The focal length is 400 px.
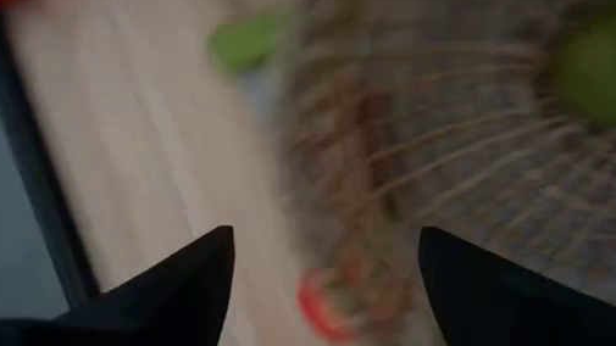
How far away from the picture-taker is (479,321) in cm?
8.0

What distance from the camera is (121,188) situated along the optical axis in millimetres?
395

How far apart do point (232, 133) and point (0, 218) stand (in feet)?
1.024

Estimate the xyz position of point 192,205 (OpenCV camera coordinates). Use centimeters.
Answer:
(-11.0, 3.1, 37.3)

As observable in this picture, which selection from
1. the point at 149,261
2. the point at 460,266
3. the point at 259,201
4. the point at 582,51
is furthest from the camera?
the point at 149,261

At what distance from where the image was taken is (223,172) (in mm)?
361

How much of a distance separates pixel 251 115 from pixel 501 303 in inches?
11.77

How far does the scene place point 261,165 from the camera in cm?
35.0

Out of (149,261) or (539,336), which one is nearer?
(539,336)

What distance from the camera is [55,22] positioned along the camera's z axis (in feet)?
1.323

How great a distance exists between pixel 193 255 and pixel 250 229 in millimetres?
277

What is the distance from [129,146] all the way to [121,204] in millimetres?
60

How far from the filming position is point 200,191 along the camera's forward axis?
0.369m

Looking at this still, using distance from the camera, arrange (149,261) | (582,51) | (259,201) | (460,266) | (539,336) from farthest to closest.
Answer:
1. (149,261)
2. (259,201)
3. (582,51)
4. (460,266)
5. (539,336)

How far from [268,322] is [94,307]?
321 mm

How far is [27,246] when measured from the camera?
0.431 meters

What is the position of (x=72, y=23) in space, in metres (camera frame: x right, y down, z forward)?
(-0.241, -0.153, 0.397)

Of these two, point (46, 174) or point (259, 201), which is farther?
point (46, 174)

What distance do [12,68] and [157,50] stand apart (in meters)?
0.190

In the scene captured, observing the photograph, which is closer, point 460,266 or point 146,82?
point 460,266

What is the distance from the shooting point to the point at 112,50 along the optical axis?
1.265 feet

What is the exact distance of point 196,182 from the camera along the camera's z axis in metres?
0.370

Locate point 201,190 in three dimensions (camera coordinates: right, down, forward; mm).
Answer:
(-100, 17, 369)
